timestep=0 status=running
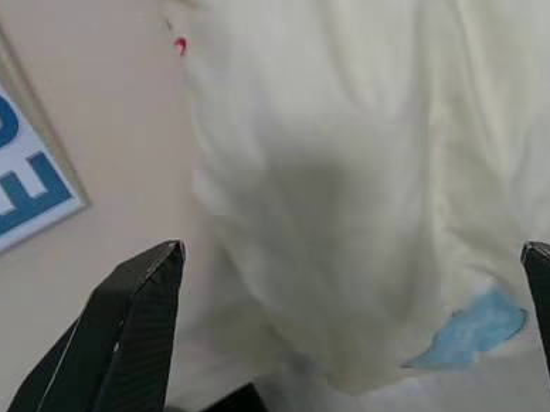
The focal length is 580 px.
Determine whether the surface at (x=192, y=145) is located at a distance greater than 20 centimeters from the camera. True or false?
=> True.
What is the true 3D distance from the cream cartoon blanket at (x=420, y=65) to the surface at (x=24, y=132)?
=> 20.0 centimeters.
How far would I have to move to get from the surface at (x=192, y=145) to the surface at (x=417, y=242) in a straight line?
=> 13.4 centimeters.
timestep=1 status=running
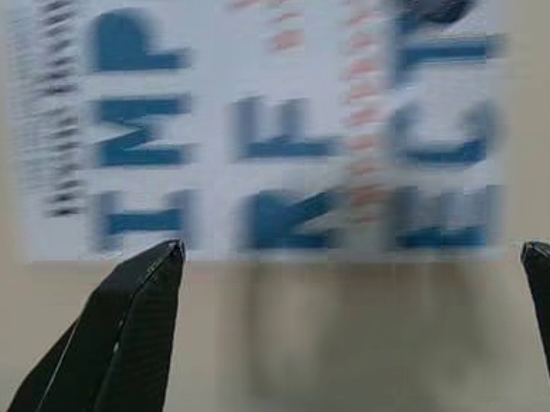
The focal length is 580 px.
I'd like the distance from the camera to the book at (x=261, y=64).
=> 20.9 centimeters.
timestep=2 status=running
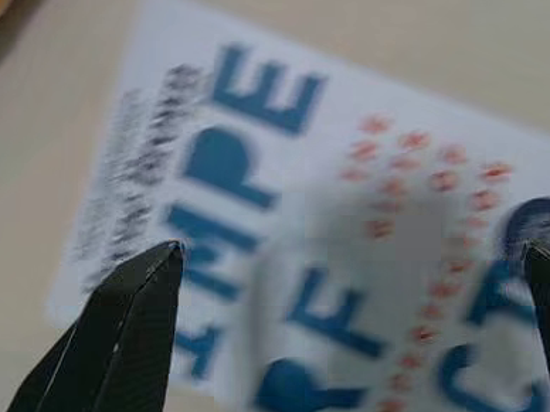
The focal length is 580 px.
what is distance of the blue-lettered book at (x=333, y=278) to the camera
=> 22.7 centimeters.
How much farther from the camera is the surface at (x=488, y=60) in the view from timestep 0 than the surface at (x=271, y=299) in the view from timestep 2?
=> 5.1 centimeters.
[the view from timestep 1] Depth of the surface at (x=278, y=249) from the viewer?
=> 22.2 centimeters.
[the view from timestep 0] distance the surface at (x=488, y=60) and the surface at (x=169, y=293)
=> 23.9 centimeters.
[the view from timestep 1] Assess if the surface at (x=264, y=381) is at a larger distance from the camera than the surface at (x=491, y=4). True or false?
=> True.
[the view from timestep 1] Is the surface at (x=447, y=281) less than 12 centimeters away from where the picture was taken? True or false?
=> False.
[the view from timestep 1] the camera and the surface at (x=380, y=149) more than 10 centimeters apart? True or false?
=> True.
